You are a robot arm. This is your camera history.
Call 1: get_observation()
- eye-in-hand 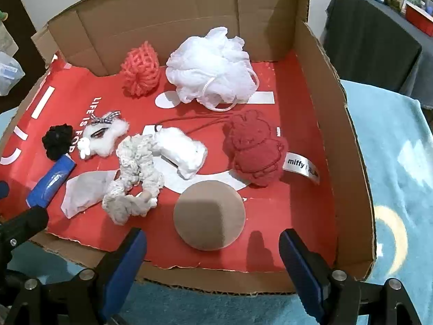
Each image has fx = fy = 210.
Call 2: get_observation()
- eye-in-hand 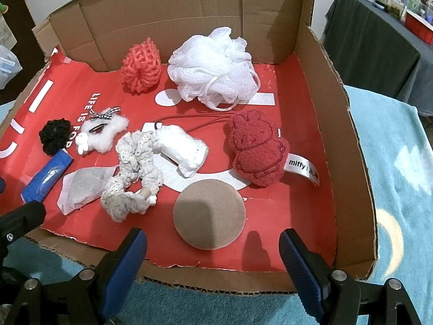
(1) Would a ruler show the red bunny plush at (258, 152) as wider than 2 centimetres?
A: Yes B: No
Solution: A
